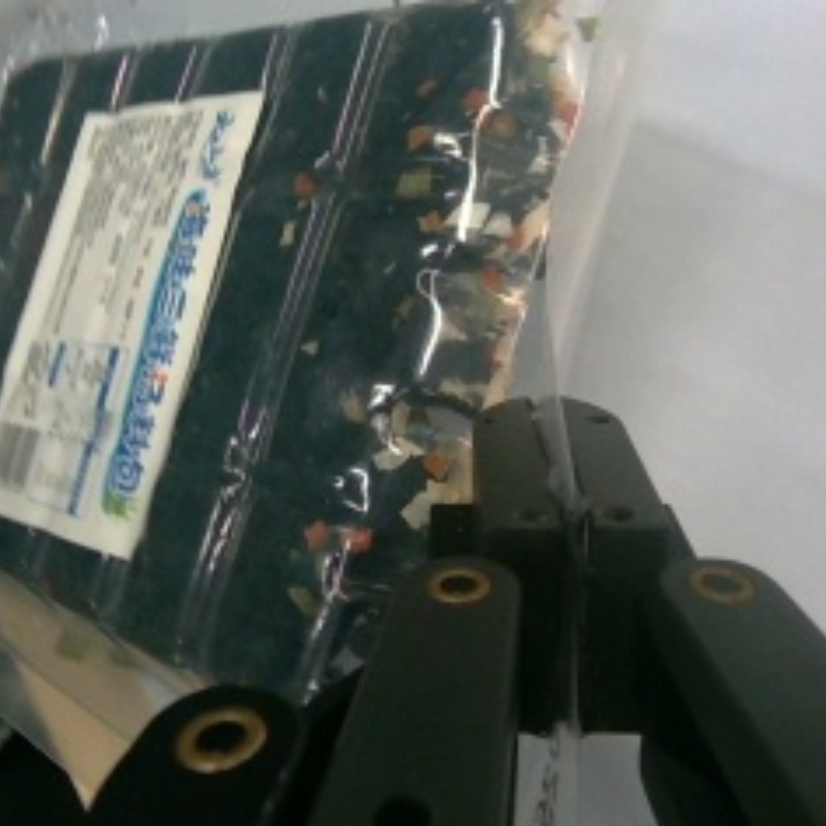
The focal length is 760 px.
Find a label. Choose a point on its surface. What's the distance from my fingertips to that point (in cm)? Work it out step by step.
Where the fingertips would meet: pixel (534, 463), depth ≈ 11.2 cm
Label: pixel (82, 421), depth ≈ 16.3 cm
Ahead = object depth - fingertip depth = 16.3 - 11.2 = 5.1 cm
Right of the fingertips ≈ -9.3 cm
Down from the fingertips ≈ -0.6 cm
Distance = √(ahead² + right² + down²) = √(5.1² + (-9.3)² + (-0.6)²) = 10.6 cm
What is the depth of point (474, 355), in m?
0.111
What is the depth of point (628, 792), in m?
0.103
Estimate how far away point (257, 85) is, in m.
0.155
